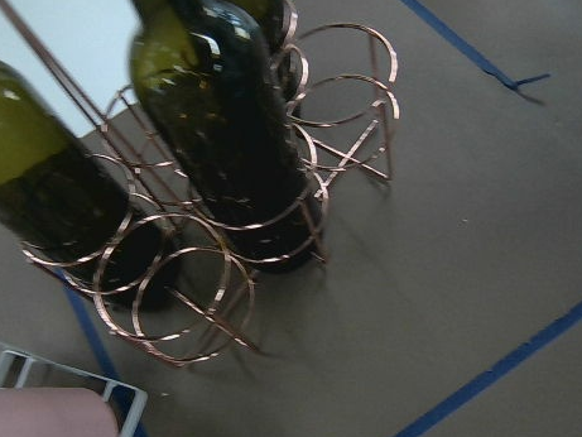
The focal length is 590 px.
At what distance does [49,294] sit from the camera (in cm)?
50.2

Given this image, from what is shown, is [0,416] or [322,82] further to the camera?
[322,82]

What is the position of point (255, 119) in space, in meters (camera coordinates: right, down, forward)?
(-0.019, -0.053, 0.321)

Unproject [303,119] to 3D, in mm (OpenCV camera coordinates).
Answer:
(11, -88, 531)

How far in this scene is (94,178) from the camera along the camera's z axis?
382mm

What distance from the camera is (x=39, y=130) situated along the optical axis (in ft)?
1.091

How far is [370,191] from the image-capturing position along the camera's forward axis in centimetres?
48.7

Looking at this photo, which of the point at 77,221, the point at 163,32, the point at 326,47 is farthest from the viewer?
the point at 326,47

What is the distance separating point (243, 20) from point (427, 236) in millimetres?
237

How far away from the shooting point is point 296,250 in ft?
1.447

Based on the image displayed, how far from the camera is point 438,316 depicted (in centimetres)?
43.2

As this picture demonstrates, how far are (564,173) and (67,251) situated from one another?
1.226 ft

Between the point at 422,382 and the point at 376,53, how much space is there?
29.8cm

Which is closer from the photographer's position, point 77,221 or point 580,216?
point 77,221

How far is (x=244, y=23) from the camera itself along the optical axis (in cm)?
29.8

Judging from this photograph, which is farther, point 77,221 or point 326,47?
point 326,47

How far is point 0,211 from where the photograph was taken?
0.344 meters

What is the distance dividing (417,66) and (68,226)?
331 millimetres

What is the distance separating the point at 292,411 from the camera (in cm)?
42.2

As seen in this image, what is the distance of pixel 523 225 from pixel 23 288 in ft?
1.380

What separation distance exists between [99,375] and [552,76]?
445mm

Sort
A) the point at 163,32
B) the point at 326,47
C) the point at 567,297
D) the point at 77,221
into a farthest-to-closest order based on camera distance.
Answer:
the point at 326,47, the point at 567,297, the point at 77,221, the point at 163,32

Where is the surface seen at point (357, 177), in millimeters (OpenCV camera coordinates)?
(56, -34, 496)
